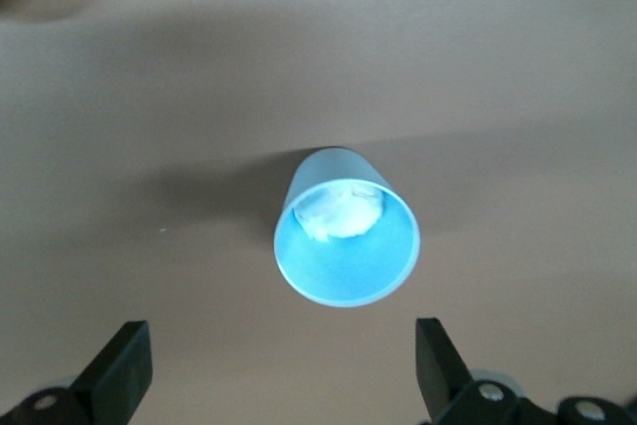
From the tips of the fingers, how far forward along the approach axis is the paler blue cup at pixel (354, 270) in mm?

114 mm

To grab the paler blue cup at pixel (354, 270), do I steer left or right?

Right

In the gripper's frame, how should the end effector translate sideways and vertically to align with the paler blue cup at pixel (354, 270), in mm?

Right: 36 mm, down: 21 mm

